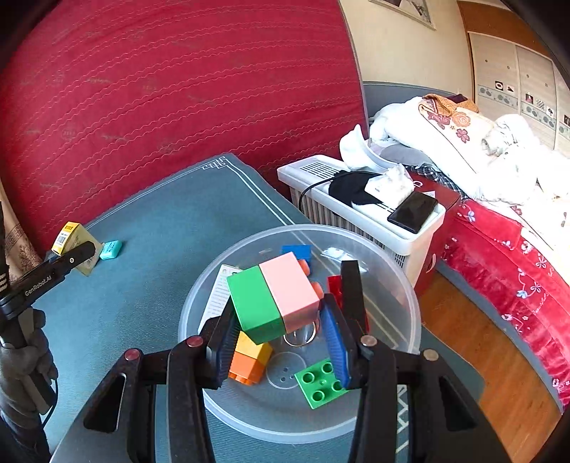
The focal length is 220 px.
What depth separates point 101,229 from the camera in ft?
1.48

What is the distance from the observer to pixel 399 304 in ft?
0.60

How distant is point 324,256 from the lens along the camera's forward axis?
0.872 feet

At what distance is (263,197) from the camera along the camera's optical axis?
0.40m

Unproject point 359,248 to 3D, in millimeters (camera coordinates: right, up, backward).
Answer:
(89, -4, -234)

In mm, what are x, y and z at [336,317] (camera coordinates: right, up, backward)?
(24, -31, -88)

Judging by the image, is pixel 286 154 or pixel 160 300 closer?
pixel 160 300

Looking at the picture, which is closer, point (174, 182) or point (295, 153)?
point (174, 182)

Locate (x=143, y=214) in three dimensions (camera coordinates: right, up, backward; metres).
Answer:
(-0.325, 0.069, -0.444)

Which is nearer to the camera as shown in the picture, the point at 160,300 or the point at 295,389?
the point at 295,389

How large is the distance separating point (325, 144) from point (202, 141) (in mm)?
530

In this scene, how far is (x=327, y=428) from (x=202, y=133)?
2.578 ft

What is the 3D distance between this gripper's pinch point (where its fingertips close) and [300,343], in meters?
0.09

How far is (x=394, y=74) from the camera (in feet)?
3.66

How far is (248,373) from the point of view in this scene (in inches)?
6.03

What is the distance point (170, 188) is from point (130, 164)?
0.739 ft

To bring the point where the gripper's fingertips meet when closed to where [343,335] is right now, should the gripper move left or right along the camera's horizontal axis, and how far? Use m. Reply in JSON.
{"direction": "right", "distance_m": 0.023}

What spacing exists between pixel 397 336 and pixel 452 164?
95.0 cm

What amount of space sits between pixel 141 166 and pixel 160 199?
229 mm

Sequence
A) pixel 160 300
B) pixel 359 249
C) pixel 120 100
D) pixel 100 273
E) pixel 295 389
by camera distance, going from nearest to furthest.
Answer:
pixel 295 389, pixel 359 249, pixel 160 300, pixel 100 273, pixel 120 100

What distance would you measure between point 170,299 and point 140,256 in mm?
134

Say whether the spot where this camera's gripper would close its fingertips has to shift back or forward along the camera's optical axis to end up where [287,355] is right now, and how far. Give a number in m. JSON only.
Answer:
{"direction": "forward", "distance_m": 0.059}

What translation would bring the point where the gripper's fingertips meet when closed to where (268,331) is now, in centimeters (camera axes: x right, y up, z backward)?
(-0.7, -0.5, 3.1)

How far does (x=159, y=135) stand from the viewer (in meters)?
0.57

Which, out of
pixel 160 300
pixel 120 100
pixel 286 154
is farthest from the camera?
pixel 286 154

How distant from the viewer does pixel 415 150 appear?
30.20 inches

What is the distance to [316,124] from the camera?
823mm
